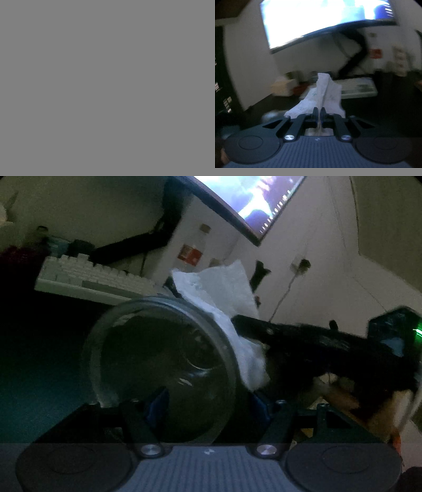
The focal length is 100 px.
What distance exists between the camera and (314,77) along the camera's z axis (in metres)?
0.554

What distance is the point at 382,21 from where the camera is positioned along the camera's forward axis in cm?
22.8

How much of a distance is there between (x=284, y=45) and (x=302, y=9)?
0.186m

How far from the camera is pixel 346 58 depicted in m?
0.573

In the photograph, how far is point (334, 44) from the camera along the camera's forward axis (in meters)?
0.563

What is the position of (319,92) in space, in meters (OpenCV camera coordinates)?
(0.002, 0.008, 0.154)

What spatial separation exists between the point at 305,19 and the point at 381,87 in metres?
0.422

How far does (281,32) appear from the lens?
37.8 cm

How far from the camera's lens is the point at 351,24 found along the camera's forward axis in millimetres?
279

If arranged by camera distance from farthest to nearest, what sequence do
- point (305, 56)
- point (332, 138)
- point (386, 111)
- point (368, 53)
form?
point (305, 56)
point (368, 53)
point (386, 111)
point (332, 138)

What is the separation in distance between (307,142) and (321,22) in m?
0.384

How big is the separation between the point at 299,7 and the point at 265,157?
463 mm

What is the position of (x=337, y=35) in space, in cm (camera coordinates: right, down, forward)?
(11.8, -31.9, 53.5)

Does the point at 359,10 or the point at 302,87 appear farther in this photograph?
the point at 302,87

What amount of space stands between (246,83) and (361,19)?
1.195 metres

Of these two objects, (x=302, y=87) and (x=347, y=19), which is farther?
(x=302, y=87)

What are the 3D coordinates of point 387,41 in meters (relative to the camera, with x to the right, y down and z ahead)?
(0.419, -0.272, 0.424)

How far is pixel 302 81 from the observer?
745 millimetres

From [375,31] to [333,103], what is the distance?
0.546 metres

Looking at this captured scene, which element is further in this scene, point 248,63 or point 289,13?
point 248,63

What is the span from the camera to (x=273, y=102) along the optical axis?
0.477 meters

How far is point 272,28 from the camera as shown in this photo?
1.241ft

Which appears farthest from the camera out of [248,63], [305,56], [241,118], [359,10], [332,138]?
[248,63]
